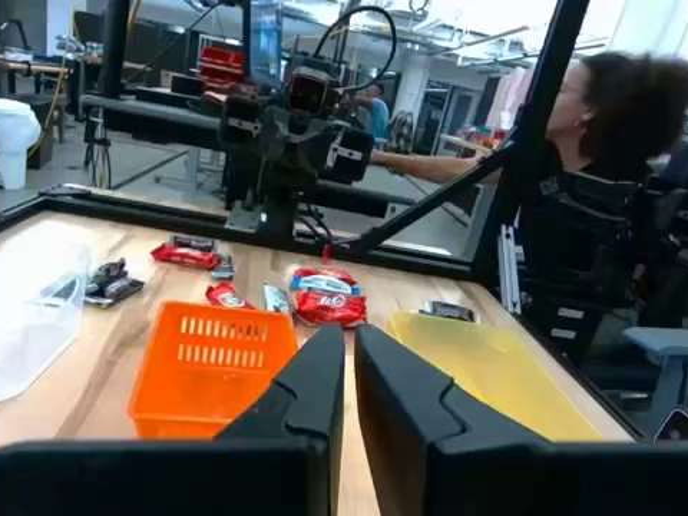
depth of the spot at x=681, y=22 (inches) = 128.2
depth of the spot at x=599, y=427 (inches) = 18.4
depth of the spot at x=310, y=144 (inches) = 21.4
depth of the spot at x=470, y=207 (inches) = 34.0
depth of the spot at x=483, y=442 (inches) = 2.3
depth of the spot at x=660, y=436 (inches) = 17.2
